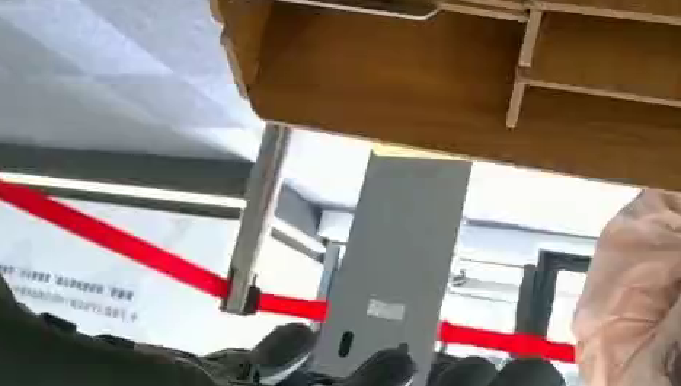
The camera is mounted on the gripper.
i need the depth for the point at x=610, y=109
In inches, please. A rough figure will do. Approx. 8 in
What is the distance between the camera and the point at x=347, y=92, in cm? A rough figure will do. Approx. 23 cm
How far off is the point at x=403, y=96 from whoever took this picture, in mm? Approx. 229 mm
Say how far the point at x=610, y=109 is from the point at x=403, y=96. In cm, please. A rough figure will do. Approx. 7 cm
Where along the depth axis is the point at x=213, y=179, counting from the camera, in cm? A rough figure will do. Approx. 375 cm
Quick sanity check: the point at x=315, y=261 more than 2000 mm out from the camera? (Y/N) Y
